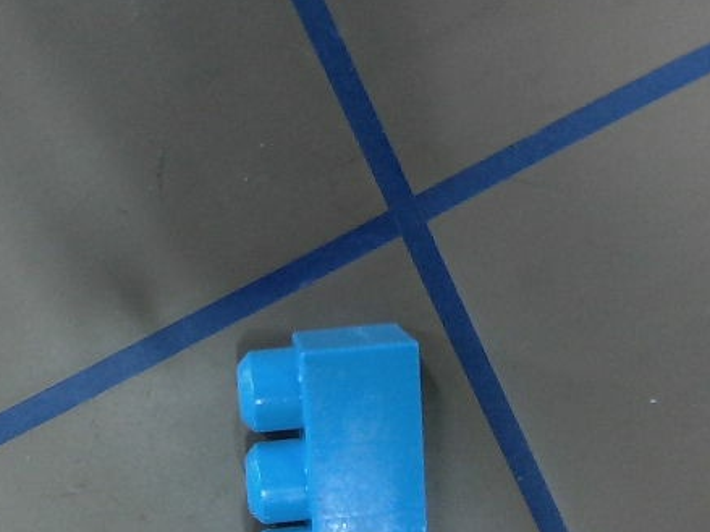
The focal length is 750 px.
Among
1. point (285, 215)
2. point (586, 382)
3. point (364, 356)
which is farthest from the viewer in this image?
point (586, 382)

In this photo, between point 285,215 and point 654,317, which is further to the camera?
point 654,317

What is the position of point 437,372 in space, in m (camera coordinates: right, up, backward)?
(0.029, -0.038, -0.269)

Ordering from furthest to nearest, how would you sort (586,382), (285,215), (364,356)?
1. (586,382)
2. (285,215)
3. (364,356)

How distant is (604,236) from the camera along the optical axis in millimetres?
274

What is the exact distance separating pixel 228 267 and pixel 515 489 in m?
0.134

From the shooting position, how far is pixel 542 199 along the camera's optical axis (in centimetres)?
26.9

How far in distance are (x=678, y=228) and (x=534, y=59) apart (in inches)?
3.19

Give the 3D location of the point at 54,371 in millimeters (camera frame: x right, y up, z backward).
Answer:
(-101, -35, -246)

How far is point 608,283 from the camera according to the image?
277 mm

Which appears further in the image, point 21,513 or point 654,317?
point 654,317

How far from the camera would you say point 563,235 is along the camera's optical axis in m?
0.272

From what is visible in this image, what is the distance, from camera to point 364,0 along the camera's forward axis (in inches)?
9.88

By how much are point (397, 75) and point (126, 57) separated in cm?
8.9

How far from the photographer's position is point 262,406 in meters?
0.234

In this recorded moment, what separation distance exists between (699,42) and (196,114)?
0.176 meters

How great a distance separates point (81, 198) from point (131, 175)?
18 millimetres

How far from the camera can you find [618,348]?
11.04 inches

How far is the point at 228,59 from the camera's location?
24.5 cm

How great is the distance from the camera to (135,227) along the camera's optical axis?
245mm

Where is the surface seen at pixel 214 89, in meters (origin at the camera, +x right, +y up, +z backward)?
(-0.046, 0.058, -0.245)

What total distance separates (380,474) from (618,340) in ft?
0.345
